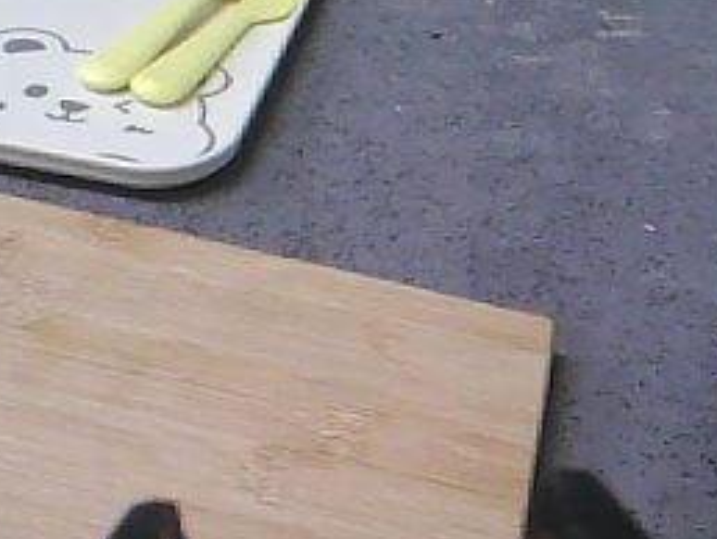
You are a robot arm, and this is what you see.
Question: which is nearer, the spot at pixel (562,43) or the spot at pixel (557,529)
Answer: the spot at pixel (557,529)

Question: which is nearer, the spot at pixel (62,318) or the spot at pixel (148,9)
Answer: the spot at pixel (62,318)

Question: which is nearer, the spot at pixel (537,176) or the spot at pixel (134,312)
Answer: the spot at pixel (134,312)

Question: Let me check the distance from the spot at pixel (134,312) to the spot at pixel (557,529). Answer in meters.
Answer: 0.313 metres

